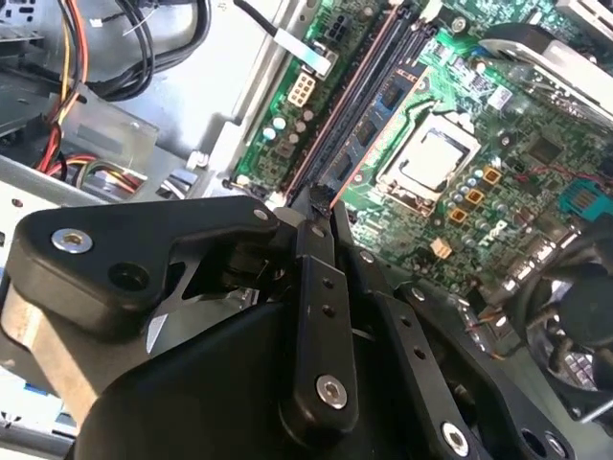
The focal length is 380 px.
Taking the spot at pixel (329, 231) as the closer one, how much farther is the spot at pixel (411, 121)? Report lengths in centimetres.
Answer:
12.4 centimeters
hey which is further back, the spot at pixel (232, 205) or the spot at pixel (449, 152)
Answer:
the spot at pixel (449, 152)
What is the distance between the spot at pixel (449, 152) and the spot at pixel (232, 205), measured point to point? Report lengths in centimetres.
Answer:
20.3 centimeters
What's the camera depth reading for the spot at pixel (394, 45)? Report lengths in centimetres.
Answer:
23.0 centimeters
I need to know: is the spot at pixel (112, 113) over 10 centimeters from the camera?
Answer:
yes
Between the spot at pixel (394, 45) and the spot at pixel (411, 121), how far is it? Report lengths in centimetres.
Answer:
5.1 centimeters
